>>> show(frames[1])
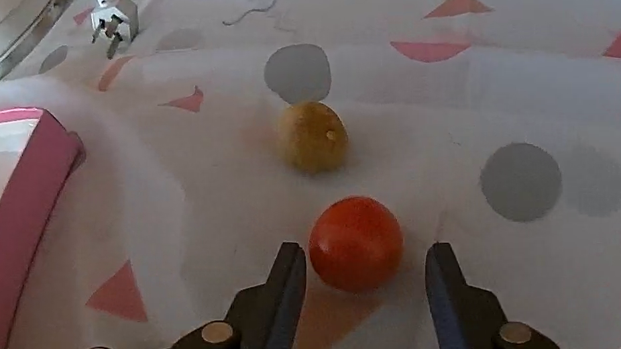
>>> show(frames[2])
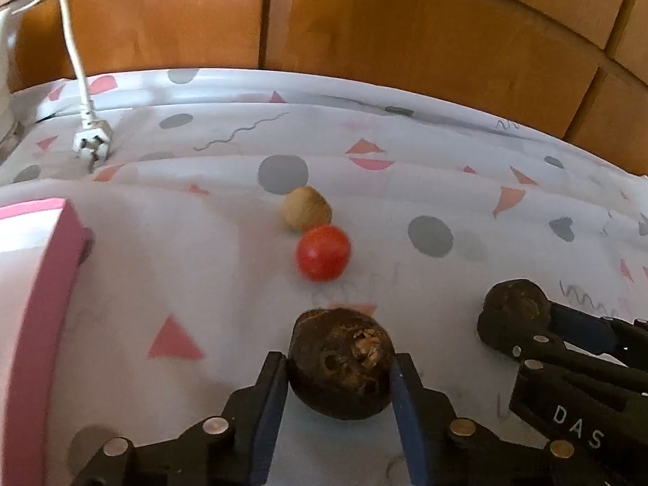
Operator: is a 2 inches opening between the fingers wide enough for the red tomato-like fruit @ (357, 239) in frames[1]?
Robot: yes
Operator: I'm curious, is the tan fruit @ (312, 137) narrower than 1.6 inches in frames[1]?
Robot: yes
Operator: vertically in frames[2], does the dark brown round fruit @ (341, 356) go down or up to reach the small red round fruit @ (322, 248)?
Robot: up
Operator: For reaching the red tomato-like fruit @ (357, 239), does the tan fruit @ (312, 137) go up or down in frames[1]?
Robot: down
